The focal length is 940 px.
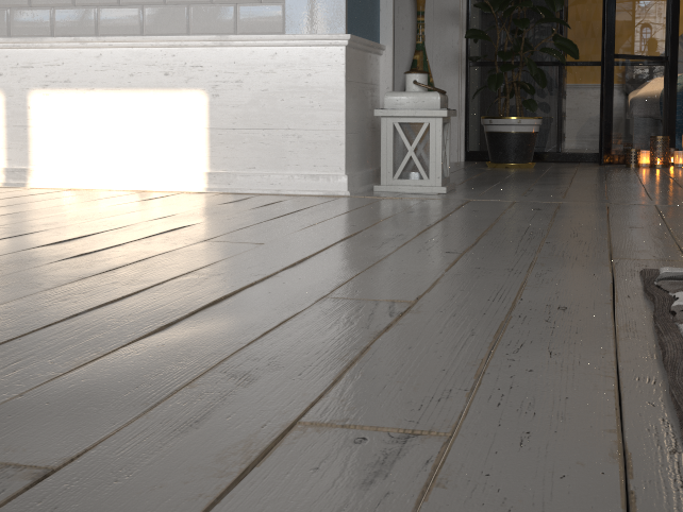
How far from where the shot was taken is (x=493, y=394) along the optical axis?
102cm

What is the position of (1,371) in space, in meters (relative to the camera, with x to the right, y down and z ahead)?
(-0.40, 0.13, 1.15)

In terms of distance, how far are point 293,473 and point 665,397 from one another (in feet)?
1.44

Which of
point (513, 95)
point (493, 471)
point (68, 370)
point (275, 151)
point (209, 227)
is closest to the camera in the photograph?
point (493, 471)

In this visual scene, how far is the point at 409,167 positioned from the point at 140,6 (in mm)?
1199

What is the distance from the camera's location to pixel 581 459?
0.83 meters

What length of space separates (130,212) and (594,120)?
3.83 m

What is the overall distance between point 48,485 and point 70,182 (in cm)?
315

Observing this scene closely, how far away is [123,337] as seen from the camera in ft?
4.30

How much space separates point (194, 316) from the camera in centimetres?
146

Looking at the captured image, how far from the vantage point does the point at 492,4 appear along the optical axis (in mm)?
5263

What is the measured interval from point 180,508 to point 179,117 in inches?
119

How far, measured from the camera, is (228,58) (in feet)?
11.7

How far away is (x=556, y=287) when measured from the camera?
166 cm

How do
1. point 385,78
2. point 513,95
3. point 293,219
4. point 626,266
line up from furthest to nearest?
point 513,95, point 385,78, point 293,219, point 626,266

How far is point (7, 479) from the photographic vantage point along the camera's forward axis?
81 cm

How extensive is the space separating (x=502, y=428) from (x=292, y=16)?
9.08 feet

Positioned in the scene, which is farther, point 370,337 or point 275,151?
point 275,151

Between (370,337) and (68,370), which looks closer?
(68,370)

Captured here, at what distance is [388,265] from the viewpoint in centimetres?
191

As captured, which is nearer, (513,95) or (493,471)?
(493,471)

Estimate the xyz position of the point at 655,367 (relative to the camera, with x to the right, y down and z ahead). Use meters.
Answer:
(0.38, 0.14, 1.13)

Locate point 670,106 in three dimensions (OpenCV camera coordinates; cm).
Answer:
(205, -93, 571)
